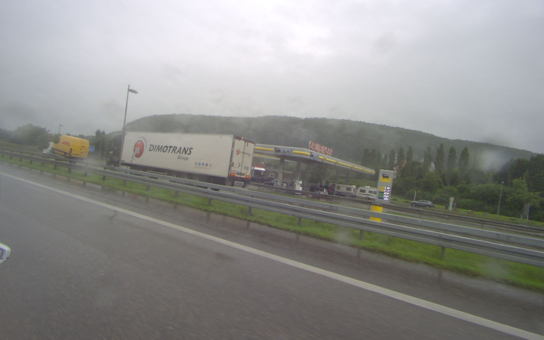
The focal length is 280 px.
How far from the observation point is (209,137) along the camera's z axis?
67.8ft

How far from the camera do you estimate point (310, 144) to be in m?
37.2

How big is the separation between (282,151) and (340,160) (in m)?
13.3

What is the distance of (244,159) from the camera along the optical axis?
20.5 m

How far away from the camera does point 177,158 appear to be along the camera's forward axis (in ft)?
73.3

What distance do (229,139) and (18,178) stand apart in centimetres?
1125

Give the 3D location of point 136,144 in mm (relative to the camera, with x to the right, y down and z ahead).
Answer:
(-12383, -2863, 25402)

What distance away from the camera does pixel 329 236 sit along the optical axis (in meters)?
7.88

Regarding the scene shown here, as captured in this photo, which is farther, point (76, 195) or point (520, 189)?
point (520, 189)

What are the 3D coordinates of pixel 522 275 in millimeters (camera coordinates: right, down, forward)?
(5461, 2073, 6126)

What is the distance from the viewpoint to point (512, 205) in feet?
241

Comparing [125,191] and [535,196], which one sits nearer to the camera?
[125,191]

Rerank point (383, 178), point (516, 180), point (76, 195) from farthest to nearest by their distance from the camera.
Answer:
point (516, 180)
point (383, 178)
point (76, 195)

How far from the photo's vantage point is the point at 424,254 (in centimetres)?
704

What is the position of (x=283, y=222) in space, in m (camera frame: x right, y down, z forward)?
(0.34, 1.41, 9.02)

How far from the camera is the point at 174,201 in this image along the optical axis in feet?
36.6

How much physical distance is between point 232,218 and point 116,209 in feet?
11.4

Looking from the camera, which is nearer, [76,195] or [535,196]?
[76,195]

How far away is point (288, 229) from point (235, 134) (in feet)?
40.7

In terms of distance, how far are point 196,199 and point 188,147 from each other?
904 cm

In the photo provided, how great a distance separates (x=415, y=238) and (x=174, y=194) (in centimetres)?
962

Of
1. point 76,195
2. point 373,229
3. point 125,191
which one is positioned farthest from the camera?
point 125,191

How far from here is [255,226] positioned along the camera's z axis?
8807 millimetres
